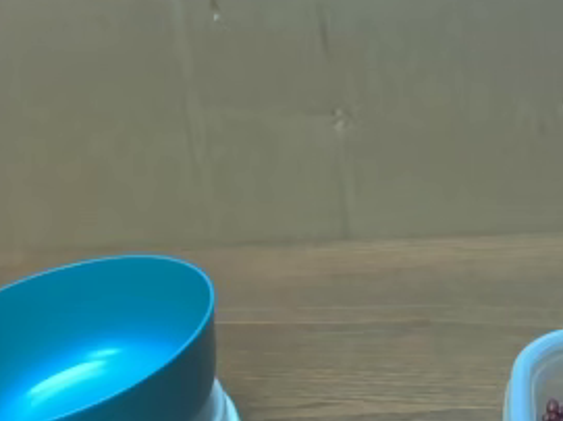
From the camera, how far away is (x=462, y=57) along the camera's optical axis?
574 mm

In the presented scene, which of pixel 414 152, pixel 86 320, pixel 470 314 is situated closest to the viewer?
pixel 86 320

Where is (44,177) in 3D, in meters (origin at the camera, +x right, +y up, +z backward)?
(-0.256, 0.035, -0.739)

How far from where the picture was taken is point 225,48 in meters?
0.632

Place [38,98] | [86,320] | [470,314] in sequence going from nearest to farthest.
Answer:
[86,320], [470,314], [38,98]

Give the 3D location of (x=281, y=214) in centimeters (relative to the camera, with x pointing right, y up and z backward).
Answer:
(0.0, -0.5, -67.3)

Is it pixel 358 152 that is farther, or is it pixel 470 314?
pixel 358 152

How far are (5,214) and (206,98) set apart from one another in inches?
11.54

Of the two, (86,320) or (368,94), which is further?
(368,94)

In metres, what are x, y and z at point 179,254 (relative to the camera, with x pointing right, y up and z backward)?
(-0.105, -0.046, -0.703)

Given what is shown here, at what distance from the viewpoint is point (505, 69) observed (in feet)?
1.864

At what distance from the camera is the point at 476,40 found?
566mm

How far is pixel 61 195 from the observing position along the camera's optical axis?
2.433 feet

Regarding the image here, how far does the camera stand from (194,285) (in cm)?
38.1

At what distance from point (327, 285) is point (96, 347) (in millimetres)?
221

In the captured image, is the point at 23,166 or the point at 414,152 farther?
the point at 23,166

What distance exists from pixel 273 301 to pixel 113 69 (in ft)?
0.938

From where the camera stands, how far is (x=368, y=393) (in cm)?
42.3

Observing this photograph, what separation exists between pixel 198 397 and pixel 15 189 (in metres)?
0.509

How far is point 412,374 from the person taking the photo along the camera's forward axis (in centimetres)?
43.5

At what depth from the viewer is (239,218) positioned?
688 millimetres

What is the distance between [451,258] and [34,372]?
0.355 m

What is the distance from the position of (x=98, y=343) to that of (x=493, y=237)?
36.6 cm
